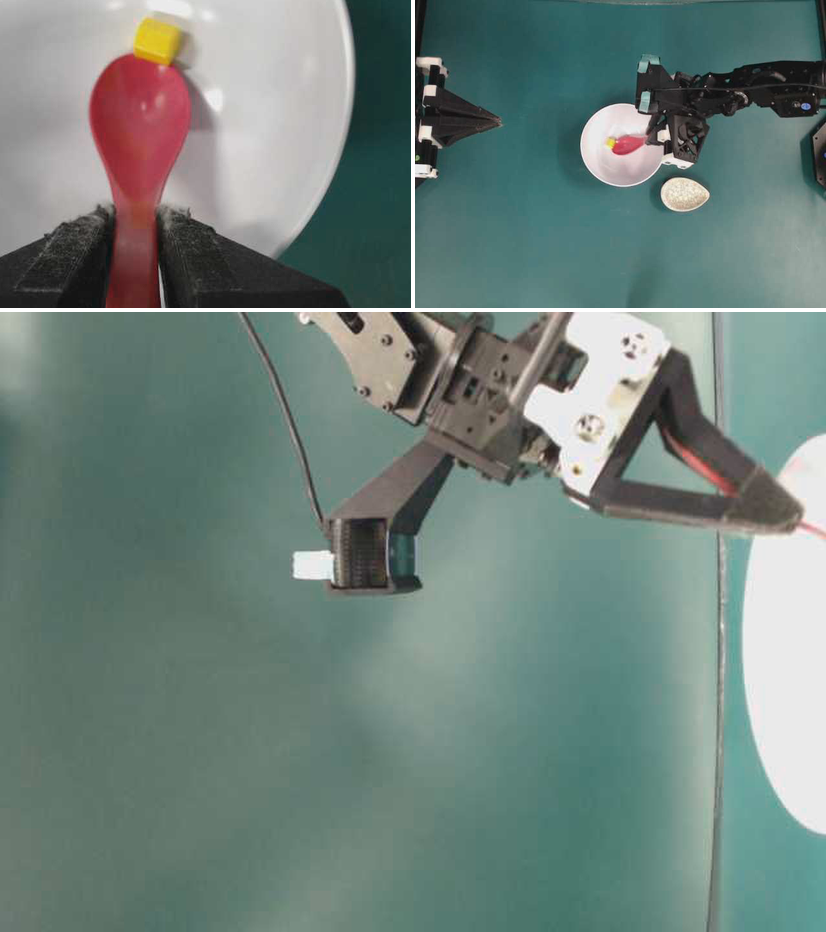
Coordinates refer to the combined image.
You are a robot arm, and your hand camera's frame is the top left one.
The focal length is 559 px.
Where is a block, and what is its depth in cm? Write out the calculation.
Pixel: (157, 39)
Edges: (135, 34), (179, 48)
Size in the image = √((179 − 135)² + (48 − 34)²) = 46 px
Physical size ≈ 1.8 cm
Distance from the camera = focal length × physical size / size in the image = 559 × 1.8 / 46 = 21.9 cm
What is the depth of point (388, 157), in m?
0.226
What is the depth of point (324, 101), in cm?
17.5
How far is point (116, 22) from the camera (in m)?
0.231
